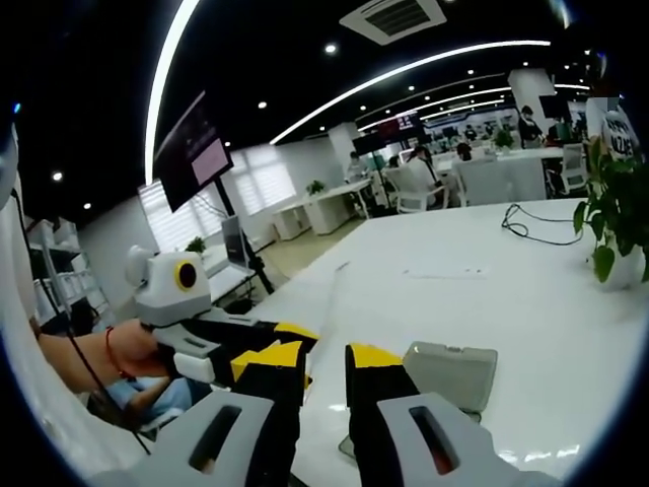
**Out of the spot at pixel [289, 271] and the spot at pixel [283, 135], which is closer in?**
spot at pixel [289, 271]

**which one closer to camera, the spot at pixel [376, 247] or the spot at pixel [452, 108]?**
spot at pixel [376, 247]

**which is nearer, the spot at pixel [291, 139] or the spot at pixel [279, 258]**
spot at pixel [279, 258]

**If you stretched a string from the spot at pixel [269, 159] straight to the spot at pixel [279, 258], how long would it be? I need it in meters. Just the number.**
3.04

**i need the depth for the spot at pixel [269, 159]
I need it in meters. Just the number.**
5.44

